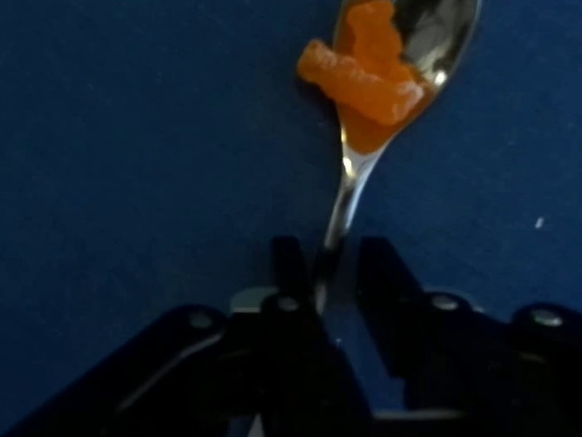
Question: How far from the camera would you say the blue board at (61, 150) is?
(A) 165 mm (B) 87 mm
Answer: A

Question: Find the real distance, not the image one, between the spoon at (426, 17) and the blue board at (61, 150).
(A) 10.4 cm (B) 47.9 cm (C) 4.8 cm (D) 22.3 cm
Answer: A

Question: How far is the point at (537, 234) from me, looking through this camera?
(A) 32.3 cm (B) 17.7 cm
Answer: B

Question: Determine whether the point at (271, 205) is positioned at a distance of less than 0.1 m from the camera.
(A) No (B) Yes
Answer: A

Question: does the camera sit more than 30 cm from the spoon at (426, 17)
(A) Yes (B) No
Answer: B

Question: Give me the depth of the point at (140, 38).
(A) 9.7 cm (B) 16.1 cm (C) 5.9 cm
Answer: B

